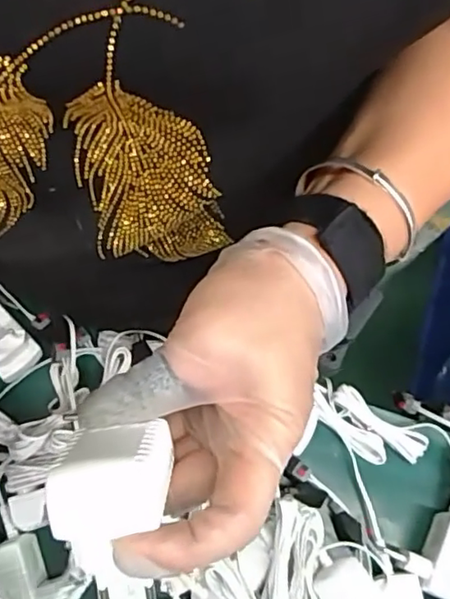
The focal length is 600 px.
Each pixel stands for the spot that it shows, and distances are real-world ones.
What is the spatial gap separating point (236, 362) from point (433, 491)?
1.157 feet

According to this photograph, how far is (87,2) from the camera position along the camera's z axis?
0.184 meters

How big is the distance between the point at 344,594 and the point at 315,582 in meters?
0.021

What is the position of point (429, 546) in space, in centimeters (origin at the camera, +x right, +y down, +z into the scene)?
(15.7, 19.3, 46.3)

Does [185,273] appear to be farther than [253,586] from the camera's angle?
Yes

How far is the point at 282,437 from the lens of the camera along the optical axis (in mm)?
219

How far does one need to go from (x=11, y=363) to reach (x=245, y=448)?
0.304m

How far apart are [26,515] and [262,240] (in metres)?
0.295

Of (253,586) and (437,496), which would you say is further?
(437,496)

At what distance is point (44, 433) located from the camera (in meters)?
0.430

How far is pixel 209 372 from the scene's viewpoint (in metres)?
0.224

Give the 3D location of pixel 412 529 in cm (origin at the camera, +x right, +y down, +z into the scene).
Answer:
(15.5, 19.3, 49.7)

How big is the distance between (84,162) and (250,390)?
12.5 cm

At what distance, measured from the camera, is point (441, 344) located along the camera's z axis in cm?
110.4

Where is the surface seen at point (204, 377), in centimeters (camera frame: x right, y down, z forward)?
(-0.8, 3.0, 22.5)

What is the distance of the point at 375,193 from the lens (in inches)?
10.73

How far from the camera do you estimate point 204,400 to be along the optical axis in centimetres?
23.2

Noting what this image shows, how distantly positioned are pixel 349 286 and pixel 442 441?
0.296m

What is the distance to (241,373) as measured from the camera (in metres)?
0.223

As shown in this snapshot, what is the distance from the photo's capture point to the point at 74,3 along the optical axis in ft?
0.608
